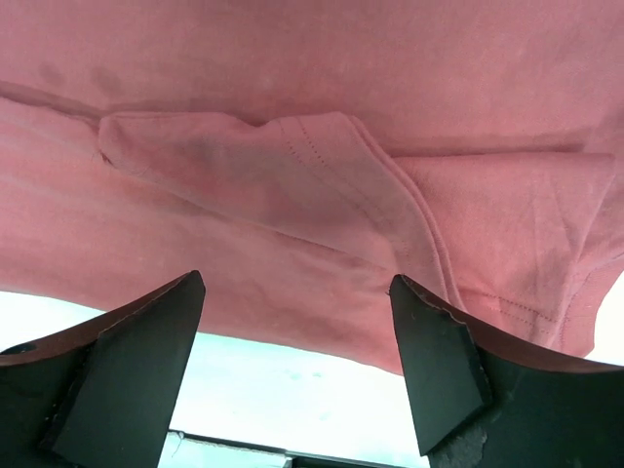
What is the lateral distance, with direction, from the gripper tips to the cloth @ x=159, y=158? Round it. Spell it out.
six centimetres to the left
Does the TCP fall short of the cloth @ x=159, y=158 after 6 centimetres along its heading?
no
